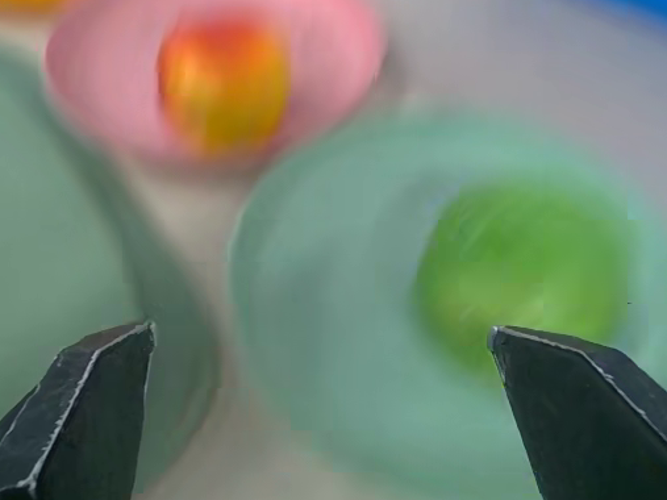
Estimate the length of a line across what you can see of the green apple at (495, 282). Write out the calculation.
True span ≈ 9.1 cm
Edge pixels: (416, 282), (625, 282)
Apparent span = 625 − 416 = 209 px
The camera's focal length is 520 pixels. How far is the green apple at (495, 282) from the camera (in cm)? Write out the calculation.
Depth = focal length × true span / apparent span = 520 × 9.1 / 209 = 22.6 cm
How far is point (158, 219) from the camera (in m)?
0.248
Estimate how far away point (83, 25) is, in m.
0.308
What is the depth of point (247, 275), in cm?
23.2
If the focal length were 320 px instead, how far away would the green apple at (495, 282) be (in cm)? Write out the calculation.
Depth = focal length × true span / apparent span = 320 × 9.1 / 209 = 13.9 cm
